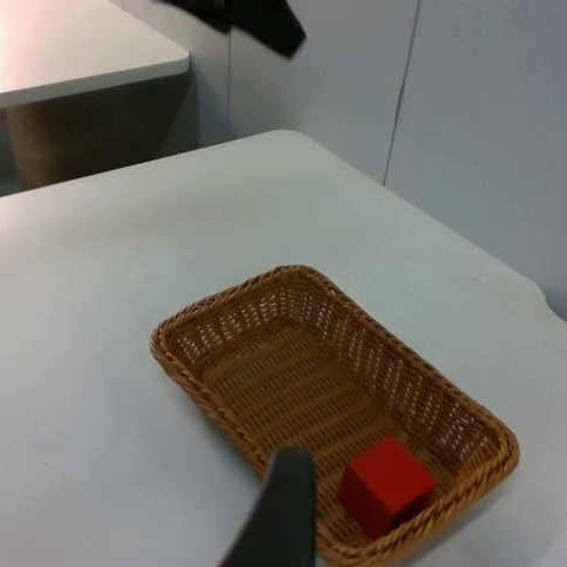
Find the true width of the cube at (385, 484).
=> About 66 mm
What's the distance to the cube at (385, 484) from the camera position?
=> About 522 mm
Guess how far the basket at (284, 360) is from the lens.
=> About 699 mm
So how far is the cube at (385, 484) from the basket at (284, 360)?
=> About 205 mm
